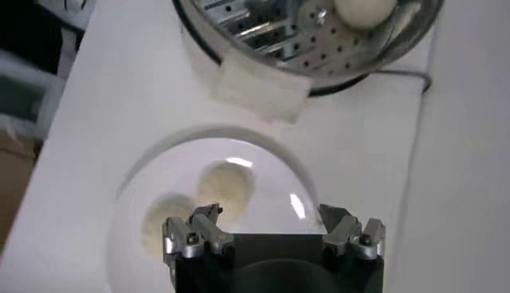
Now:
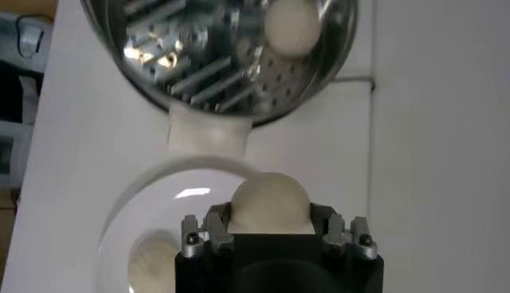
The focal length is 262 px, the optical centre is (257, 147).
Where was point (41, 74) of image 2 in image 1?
[83, 29]
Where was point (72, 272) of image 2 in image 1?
[85, 222]
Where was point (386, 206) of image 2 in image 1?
[423, 216]
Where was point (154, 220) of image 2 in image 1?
[175, 185]
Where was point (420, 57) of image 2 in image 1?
[494, 57]
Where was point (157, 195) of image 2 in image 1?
[183, 158]
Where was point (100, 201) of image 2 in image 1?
[123, 155]
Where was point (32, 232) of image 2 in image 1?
[52, 173]
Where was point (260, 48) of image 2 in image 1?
[325, 13]
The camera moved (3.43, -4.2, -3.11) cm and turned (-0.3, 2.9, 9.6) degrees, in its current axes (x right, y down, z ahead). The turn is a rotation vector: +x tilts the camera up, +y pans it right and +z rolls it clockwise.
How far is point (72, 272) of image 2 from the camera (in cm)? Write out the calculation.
Same point in image 1: (85, 222)
Lens distortion: small
Without the rotation = (85, 222) rotated by (0.3, -2.9, -9.6) degrees = (81, 253)
Parallax in y = 253 - 272 = -19 px
Pixels from centre = 253 - 147 = 106 px
Depth = (focal length × move down - pixels from centre × move ahead) / parallax = (262 × (-4.2) - 106 × (-3.11)) / (-19) = (-1100.4 - (-329.66)) / (-19) = -770.74 / (-19) = 40.6 cm
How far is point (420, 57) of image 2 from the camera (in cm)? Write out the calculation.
Same point in image 1: (494, 57)
Lens distortion: small
Without the rotation = (494, 57) rotated by (0.3, -2.9, -9.6) degrees = (454, 23)
Parallax in x = 454 - 420 = 34 px
Pixels from centre = 454 - 257 = 197 px
Depth = (focal length × move right - pixels from centre × move ahead) / parallax = (262 × 3.43 - 197 × (-3.11)) / 34 = (898.66 - (-612.67)) / 34 = 1511.33 / 34 = 44.5 cm
